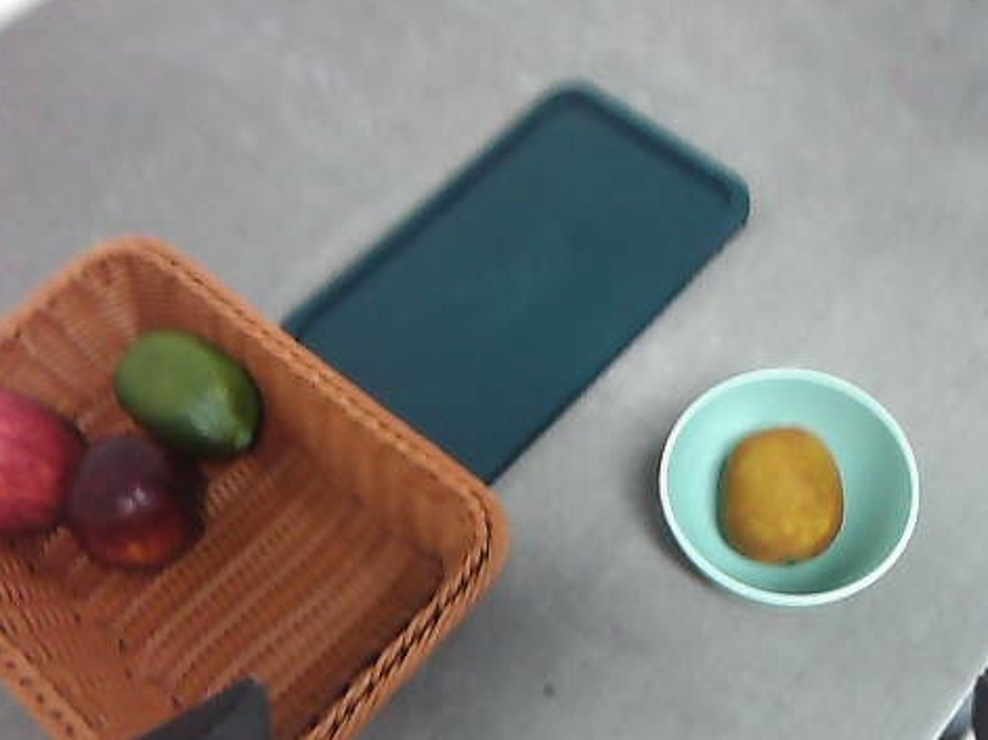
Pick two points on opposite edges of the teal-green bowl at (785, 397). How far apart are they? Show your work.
Physical span ≈ 12.3 cm
Edge pixels: (659, 487), (917, 487)
Span in the image = 917 - 659 = 258 px
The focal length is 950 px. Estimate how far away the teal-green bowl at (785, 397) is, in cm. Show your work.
Depth = focal length × physical span / span in the image = 950 × 12.3 / 258 = 45.3 cm
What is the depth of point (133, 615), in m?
0.478
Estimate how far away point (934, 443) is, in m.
0.515
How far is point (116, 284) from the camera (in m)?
0.520
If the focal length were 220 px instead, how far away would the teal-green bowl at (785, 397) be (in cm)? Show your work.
Depth = focal length × physical span / span in the image = 220 × 12.3 / 258 = 10.5 cm
